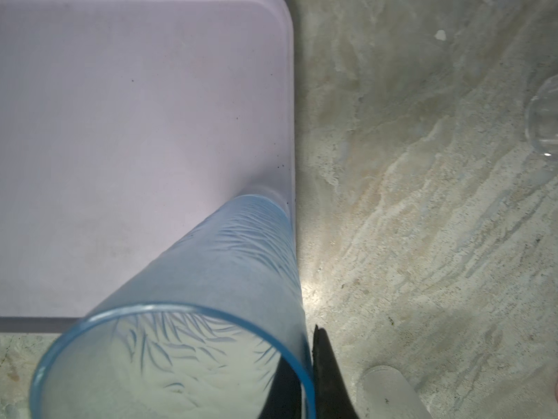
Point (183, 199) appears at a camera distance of nine inches.
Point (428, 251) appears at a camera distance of eight inches.
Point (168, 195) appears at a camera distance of nine inches.
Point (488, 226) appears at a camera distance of eight inches.
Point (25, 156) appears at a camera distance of nine inches.
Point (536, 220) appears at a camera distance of seven inches.
